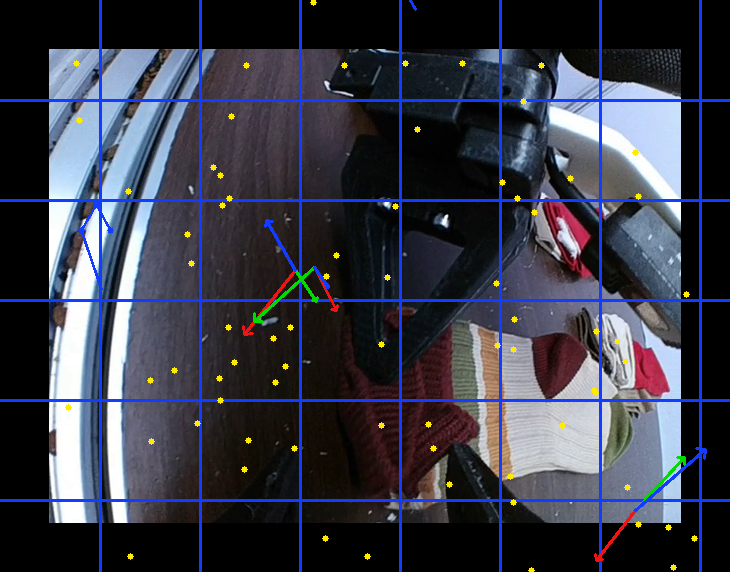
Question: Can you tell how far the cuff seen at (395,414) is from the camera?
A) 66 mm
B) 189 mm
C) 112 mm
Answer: C

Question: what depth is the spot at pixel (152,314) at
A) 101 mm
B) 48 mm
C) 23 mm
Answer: A

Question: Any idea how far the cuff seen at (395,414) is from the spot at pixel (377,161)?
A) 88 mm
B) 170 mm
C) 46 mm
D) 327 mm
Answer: A

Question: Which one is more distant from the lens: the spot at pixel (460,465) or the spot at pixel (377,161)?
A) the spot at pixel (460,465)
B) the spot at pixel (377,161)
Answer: B

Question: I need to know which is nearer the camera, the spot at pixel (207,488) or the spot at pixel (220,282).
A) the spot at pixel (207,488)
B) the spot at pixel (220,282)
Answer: A

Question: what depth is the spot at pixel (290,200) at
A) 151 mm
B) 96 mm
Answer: A

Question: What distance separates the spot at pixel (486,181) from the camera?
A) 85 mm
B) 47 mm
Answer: A

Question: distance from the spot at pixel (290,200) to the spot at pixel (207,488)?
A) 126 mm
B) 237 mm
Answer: A

